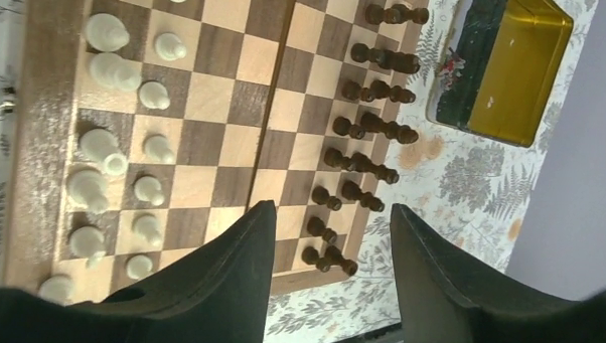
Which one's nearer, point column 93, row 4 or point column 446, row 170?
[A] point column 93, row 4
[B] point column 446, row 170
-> [A]
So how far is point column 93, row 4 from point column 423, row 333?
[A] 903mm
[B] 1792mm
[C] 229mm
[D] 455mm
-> [C]
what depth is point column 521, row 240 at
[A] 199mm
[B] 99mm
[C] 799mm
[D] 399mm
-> [C]
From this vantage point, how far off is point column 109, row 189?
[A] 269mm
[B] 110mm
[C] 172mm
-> [A]
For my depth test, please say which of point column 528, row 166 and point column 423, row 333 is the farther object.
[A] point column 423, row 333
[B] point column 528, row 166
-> [B]
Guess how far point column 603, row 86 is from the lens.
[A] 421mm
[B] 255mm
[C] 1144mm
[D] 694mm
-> [D]
